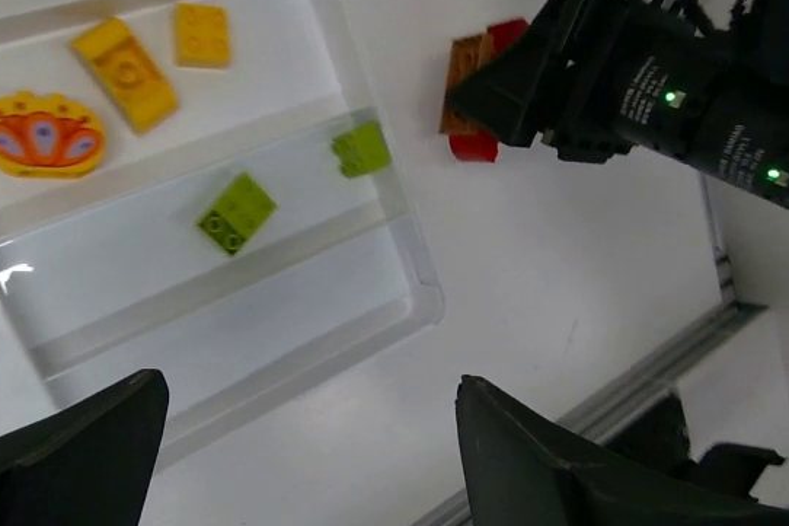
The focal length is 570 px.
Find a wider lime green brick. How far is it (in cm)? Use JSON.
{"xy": [242, 210], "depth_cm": 36.7}
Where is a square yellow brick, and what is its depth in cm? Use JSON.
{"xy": [203, 38], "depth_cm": 34.7}
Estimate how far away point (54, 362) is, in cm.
34.3
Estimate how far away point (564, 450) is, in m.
0.092
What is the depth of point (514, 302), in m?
0.504
